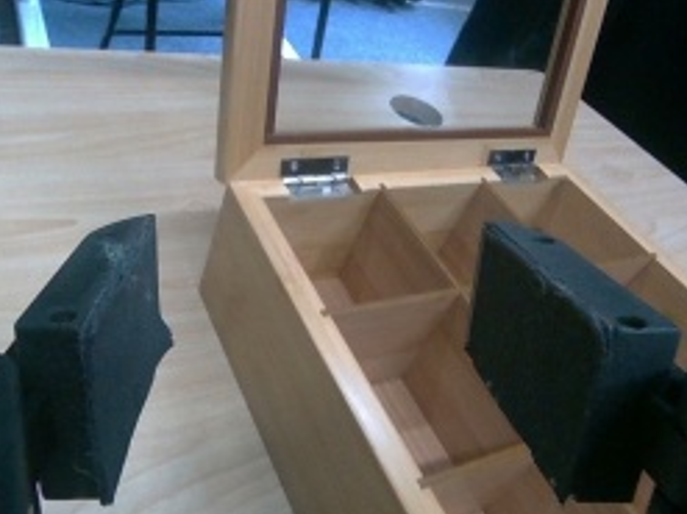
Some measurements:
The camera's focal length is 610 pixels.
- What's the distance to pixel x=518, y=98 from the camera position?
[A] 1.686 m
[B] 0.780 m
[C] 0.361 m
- [C]
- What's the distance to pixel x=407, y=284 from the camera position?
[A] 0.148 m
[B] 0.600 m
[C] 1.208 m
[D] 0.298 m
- [D]
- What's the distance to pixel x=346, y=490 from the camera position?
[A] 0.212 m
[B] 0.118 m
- [A]
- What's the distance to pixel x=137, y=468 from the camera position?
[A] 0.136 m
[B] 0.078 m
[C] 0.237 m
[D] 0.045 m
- [C]
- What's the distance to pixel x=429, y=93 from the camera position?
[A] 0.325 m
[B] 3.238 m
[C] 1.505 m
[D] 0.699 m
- [A]
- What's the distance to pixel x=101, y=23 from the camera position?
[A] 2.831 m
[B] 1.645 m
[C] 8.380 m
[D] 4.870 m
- [B]
